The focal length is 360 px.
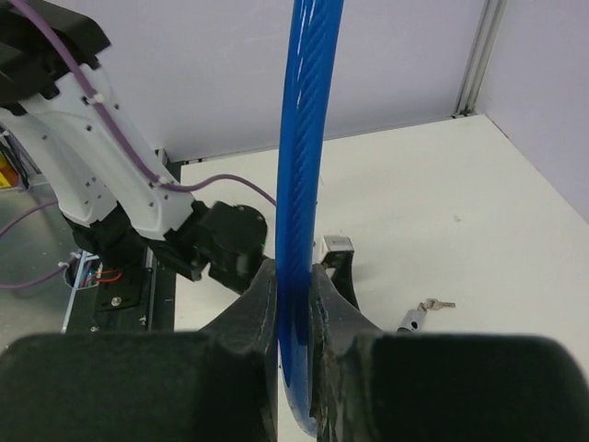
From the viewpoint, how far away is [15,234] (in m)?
0.68

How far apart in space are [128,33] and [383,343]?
0.76 metres

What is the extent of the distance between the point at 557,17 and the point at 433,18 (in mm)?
212

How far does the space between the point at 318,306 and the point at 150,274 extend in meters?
0.57

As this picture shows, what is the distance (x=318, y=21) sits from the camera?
0.08m

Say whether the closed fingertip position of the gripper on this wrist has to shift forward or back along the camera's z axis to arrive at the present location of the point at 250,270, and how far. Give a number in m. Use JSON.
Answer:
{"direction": "forward", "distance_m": 0.228}

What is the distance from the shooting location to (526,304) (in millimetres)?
517

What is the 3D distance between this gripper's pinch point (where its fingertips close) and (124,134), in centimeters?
26.6

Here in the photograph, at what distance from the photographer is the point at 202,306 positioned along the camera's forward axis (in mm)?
557

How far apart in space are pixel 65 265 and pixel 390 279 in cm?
55.1

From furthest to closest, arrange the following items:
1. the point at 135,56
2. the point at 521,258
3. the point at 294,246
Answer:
the point at 135,56 > the point at 521,258 > the point at 294,246

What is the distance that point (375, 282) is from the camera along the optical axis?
1.840 feet

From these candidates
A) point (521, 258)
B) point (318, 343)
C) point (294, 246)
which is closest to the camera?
point (318, 343)

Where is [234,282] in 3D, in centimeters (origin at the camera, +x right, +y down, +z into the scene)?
(-7.1, 6.4, 40.4)

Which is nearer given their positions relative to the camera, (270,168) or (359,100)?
(270,168)

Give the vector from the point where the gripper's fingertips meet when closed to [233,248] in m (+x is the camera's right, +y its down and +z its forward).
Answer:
(-0.061, 0.004, 0.199)

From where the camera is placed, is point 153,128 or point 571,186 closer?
point 571,186

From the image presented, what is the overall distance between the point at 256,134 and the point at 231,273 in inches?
20.53

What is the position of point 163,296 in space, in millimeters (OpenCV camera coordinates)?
(-217, 116, 580)

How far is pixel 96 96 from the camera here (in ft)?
1.00

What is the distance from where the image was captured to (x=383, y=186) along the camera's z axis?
27.26 inches

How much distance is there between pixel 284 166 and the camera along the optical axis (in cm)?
9.9

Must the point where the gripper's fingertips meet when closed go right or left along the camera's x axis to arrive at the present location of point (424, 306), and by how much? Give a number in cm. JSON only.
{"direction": "right", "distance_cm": 18.7}

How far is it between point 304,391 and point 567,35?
2.359 feet

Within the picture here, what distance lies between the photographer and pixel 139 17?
2.029ft

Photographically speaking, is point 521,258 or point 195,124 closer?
point 521,258

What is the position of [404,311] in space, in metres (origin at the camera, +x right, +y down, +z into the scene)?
(0.156, 0.126, 0.525)
